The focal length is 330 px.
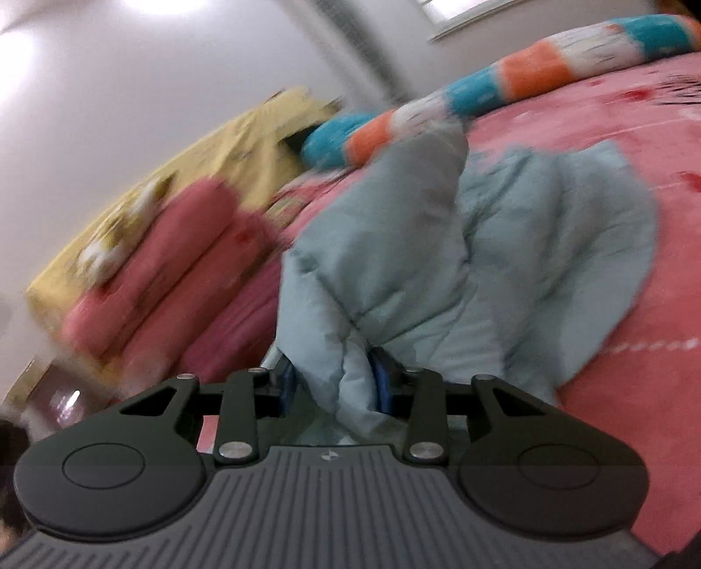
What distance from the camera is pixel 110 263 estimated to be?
48.7cm

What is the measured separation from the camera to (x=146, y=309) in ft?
1.775

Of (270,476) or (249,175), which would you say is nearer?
(270,476)

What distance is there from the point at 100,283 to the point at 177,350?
20.5 cm

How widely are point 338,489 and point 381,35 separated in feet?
8.607

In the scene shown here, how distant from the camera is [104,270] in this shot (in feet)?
1.570

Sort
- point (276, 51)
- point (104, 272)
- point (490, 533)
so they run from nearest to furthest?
point (490, 533), point (104, 272), point (276, 51)

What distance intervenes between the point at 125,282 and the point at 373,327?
1.864ft

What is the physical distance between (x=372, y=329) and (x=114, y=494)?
0.366ft

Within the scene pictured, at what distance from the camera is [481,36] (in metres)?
1.511

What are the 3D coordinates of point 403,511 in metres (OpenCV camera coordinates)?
(0.009, 0.036, 0.044)

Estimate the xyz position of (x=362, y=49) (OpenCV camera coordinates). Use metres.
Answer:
(0.127, -1.770, 1.897)

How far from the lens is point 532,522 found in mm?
36

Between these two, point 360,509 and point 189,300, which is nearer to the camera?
point 360,509

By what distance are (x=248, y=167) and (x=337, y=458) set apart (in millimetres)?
1385

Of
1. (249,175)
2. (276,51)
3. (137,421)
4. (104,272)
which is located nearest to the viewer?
(137,421)

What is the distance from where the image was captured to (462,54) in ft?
5.492

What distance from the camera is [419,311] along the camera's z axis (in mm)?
139

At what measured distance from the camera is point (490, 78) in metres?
0.714

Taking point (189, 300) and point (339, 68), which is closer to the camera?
point (189, 300)

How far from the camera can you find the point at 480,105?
766 millimetres

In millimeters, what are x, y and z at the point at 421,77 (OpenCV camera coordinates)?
(548, -1552, 1942)

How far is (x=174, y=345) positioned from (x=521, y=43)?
2379 millimetres
